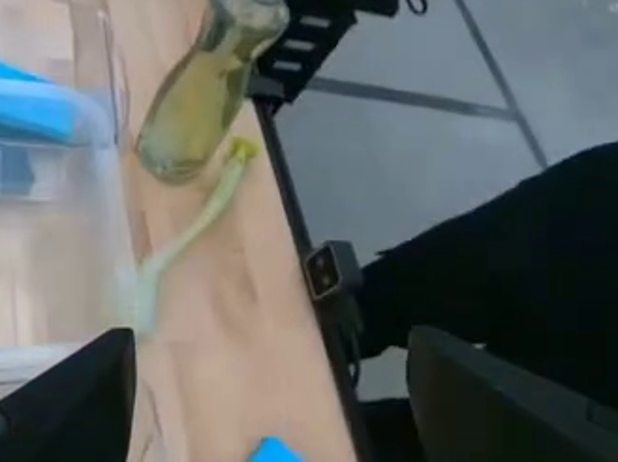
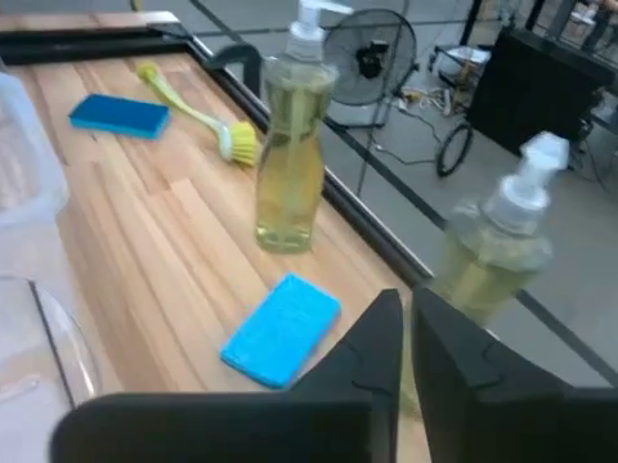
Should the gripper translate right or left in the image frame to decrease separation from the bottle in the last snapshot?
right
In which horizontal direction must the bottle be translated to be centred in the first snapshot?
right
